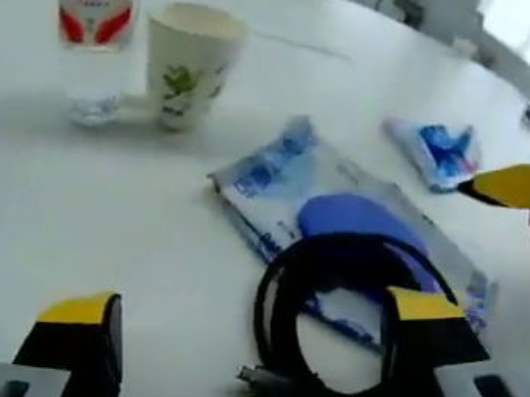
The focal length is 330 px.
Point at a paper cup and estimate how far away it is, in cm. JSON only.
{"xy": [196, 39], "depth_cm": 19.4}
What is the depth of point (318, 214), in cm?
20.6
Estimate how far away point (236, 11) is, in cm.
51.7
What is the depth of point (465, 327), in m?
0.070
